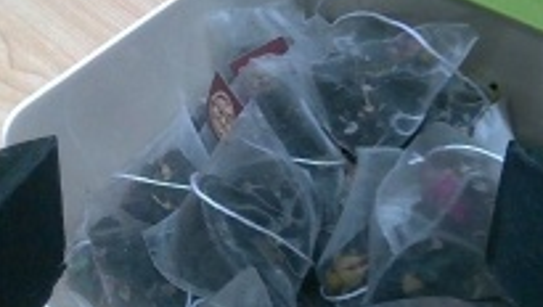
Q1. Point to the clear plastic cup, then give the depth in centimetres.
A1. I can't see the clear plastic cup here.

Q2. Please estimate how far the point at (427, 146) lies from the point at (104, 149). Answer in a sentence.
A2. They're about 9.4 cm apart.

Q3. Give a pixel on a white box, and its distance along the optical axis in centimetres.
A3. (96, 91), 16.0 cm

